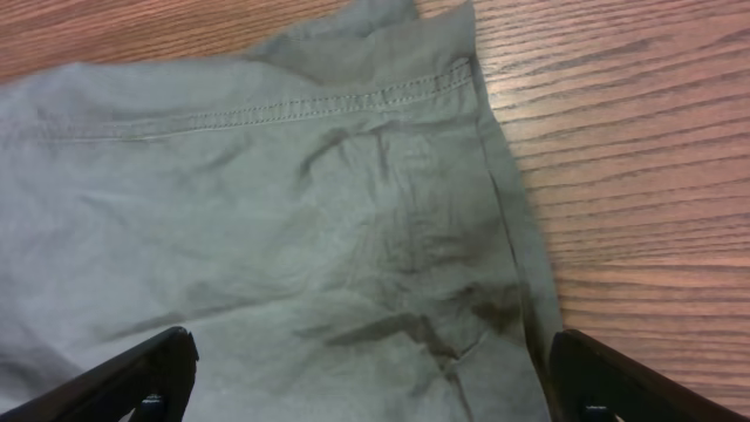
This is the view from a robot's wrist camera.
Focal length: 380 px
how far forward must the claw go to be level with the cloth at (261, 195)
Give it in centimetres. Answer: 16.3 cm
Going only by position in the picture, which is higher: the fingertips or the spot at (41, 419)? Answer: the fingertips
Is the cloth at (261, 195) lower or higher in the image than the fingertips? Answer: higher
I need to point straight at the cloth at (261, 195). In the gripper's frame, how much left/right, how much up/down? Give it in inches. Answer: 2.9 in to the left / 1.0 in down
